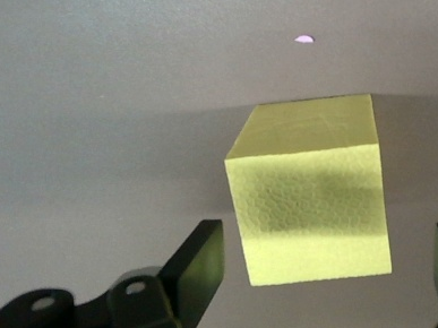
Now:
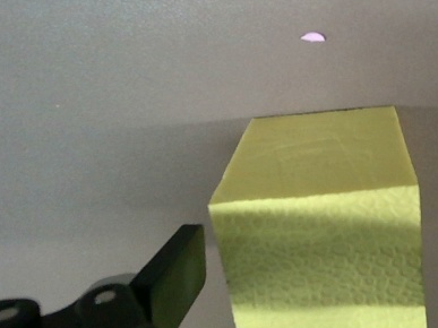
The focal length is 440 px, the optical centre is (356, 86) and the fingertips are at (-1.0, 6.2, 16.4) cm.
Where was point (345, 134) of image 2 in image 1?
[329, 113]
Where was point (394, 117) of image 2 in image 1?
[369, 101]
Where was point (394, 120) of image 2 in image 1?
[368, 103]
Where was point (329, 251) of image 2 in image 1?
[314, 195]
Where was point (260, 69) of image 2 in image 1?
[263, 65]
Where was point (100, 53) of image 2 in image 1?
[136, 54]
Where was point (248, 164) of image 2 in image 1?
[253, 134]
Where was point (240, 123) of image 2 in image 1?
[247, 109]
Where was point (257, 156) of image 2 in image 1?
[260, 129]
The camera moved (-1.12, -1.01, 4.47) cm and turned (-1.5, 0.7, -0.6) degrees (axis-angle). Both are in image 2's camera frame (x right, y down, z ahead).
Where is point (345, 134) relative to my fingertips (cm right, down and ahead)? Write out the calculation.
Same point in image 1: (329, 113)
Lens distortion: small
With the camera's turn undone = (329, 113) rotated by (1.5, -0.7, 0.6) degrees = (323, 101)
Disparity in y = 101 − 134 = -33 px
Pixels from centre = 101 − 86 = 15 px
Depth = (focal length × move down − pixels from centre × move ahead) ÷ disparity = (440 × (-1.01) − 15 × 4.47) ÷ (-33) = (-444.4 − 67.05) ÷ (-33) = -511.45 ÷ (-33) = 15.5 cm
Right of the camera = (x − centre x) × depth ÷ focal length = (345 − 356) × 15.5 ÷ 440 = -0.4 cm
Down from the camera = (y − centre y) × depth ÷ focal length = (134 − 86) × 15.5 ÷ 440 = 1.7 cm
From the fingertips = (right, down, depth) − fingertips = (-0.4, 1.7, 15.5) − (-1.0, 6.2, 16.4) = (0.6, -4.5, -0.9) cm
Would the fingertips close on that exact spot? no
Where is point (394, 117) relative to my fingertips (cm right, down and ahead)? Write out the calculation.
Same point in image 1: (369, 101)
Lens distortion: small
With the camera's turn undone = (369, 101) rotated by (1.5, -0.7, 0.6) degrees = (364, 90)
Disparity in x = 364 − 394 = -30 px
Pixels from centre = 364 − 356 = 8 px
Depth = (focal length × move right − pixels from centre × move ahead) ÷ disparity = (440 × (-1.12) − 8 × 4.47) ÷ (-30) = (-492.8 − 35.76) ÷ (-30) = -528.56 ÷ (-30) = 17.6 cm
Right of the camera = (x − centre x) × depth ÷ focal length = (394 − 356) × 17.6 ÷ 440 = 1.5 cm
Down from the camera = (y − centre y) × depth ÷ focal length = (117 − 86) × 17.6 ÷ 440 = 1.2 cm
From the fingertips = (right, down, depth) − fingertips = (1.5, 1.2, 17.6) − (-1.0, 6.2, 16.4) = (2.5, -5.0, 1.2) cm
Would the fingertips close on that exact spot? no
